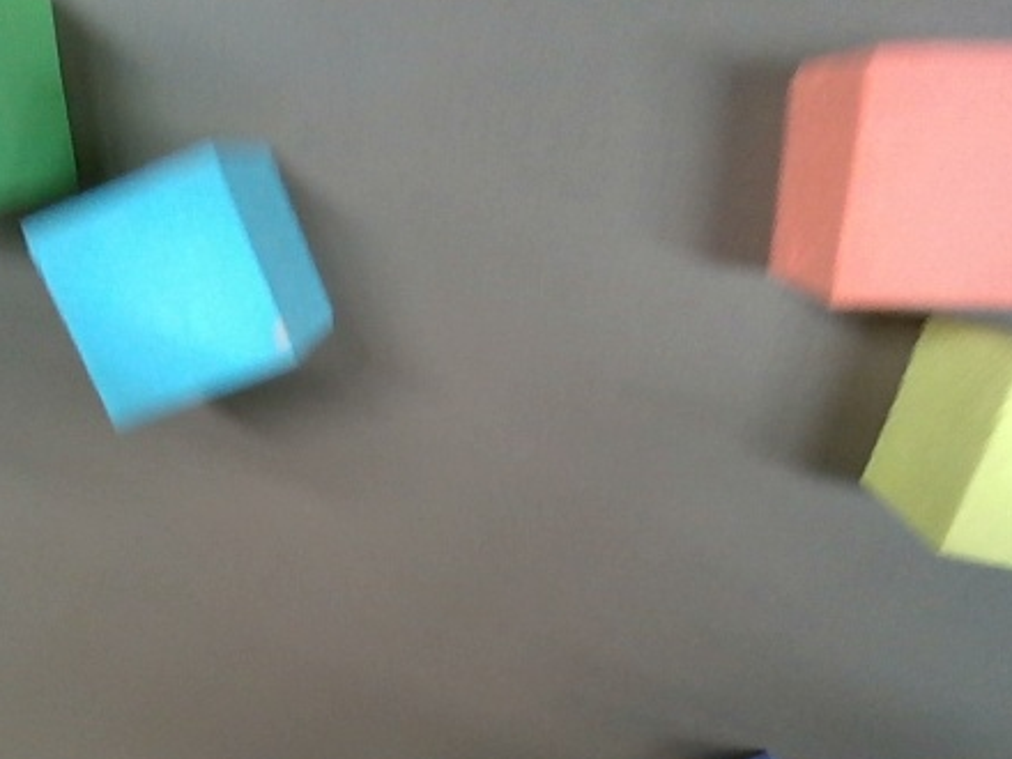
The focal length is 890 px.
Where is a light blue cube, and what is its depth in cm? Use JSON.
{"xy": [178, 270], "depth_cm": 24.6}
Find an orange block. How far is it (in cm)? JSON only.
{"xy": [948, 171], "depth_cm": 21.5}
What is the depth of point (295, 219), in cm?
29.4
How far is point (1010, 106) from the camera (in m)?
0.21
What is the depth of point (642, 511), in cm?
32.2
